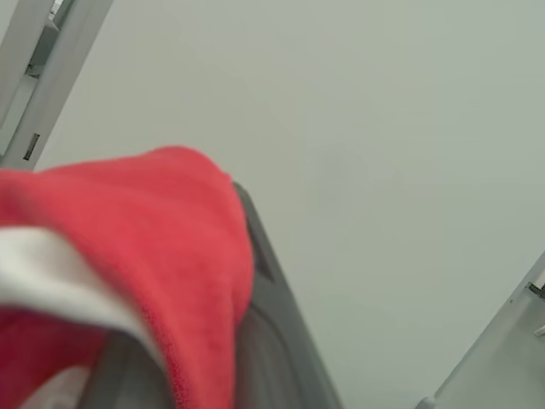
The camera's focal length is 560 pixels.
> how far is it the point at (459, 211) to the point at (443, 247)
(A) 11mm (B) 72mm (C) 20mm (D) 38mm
B
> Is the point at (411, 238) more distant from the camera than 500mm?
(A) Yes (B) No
A
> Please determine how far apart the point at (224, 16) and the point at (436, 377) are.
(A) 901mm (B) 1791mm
A
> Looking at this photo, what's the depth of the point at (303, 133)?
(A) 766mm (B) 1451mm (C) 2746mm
A
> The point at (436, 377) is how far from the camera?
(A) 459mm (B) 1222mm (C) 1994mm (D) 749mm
B
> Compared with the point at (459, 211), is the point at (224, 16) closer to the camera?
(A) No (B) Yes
B
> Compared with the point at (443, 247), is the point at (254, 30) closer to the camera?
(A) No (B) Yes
B
